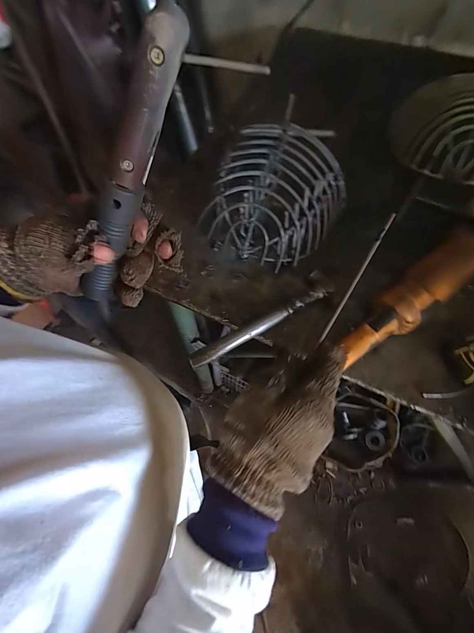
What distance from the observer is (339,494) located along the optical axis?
1.112m

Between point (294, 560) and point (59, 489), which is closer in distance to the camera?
point (59, 489)

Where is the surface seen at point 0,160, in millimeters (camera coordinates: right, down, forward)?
(-609, -400, 784)

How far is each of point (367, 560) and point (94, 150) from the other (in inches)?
67.85

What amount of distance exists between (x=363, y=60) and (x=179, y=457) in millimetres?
1175

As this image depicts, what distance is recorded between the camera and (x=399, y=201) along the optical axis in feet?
1.853

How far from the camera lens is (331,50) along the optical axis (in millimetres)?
883

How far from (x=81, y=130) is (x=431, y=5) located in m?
1.149

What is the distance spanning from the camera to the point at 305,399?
0.250 metres

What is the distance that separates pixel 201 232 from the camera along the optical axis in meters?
0.514

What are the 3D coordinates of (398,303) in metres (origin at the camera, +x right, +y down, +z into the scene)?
(0.207, -0.017, 0.390)

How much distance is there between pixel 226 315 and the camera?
445mm

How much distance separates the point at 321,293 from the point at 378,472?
970 mm

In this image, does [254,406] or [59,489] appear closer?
[59,489]

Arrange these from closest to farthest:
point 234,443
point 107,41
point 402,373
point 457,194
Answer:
point 234,443, point 402,373, point 457,194, point 107,41

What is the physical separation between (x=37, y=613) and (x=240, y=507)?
132mm

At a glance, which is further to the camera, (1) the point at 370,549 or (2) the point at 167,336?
(1) the point at 370,549

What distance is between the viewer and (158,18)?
0.178 meters

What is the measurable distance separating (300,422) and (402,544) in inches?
45.18

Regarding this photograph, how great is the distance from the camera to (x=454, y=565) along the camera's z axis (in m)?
1.024

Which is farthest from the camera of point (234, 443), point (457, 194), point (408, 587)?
point (408, 587)

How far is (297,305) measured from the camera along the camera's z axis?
43.3 centimetres

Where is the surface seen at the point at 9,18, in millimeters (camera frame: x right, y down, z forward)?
(-534, -700, 716)
